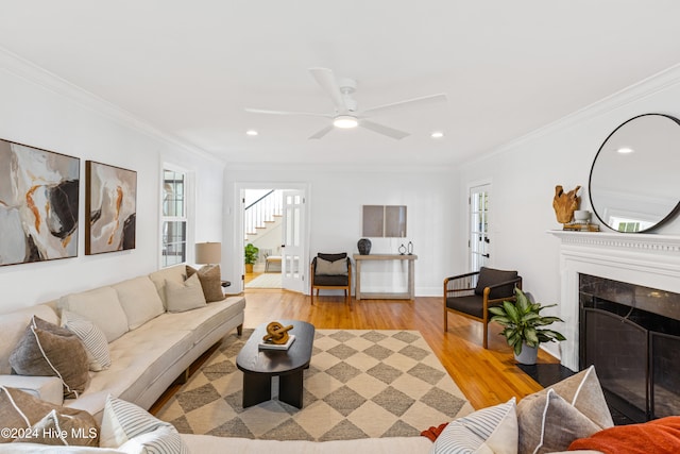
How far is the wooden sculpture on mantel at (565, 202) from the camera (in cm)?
320.6
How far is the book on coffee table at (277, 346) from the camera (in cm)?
263.7
